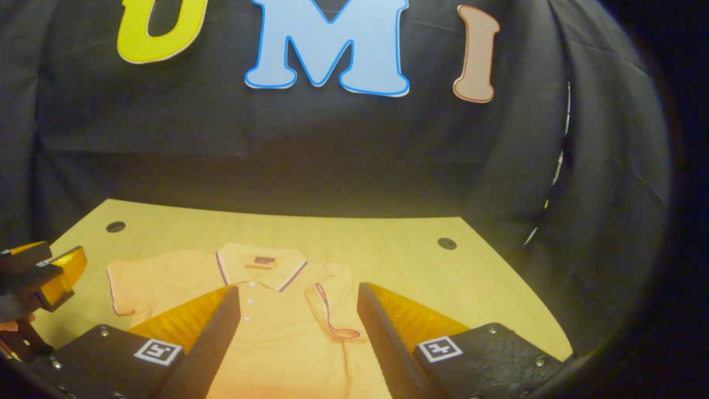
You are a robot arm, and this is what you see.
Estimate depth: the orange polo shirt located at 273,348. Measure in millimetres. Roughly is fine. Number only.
287
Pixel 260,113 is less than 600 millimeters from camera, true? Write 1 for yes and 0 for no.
1
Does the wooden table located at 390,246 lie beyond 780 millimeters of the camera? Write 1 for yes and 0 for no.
0
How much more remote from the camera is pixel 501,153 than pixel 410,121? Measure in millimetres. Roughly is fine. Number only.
95
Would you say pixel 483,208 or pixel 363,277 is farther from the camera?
pixel 483,208
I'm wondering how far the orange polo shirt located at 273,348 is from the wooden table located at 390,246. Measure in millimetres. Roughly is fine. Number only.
370
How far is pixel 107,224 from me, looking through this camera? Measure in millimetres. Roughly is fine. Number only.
384
